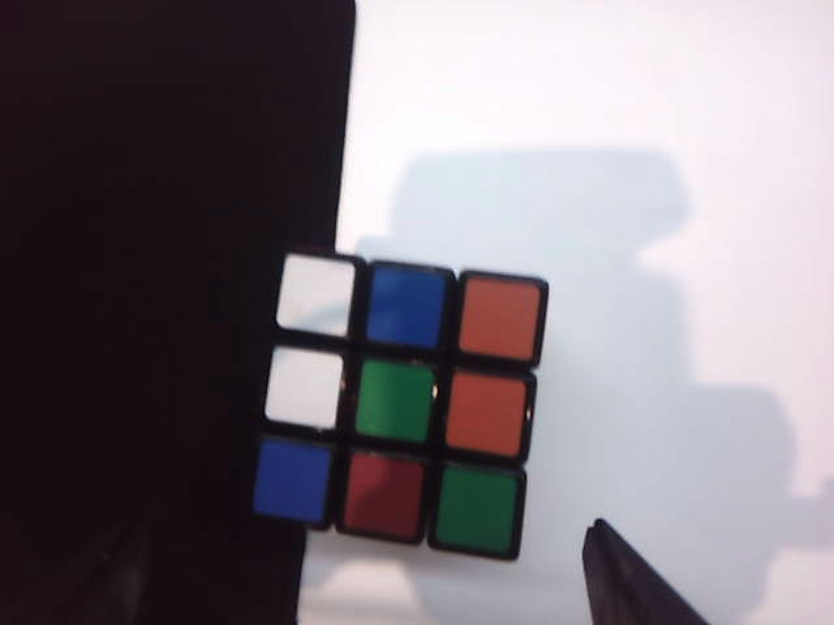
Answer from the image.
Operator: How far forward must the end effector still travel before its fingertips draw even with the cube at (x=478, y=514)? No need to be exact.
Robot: 2 centimeters
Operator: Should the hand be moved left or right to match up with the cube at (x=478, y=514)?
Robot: Right
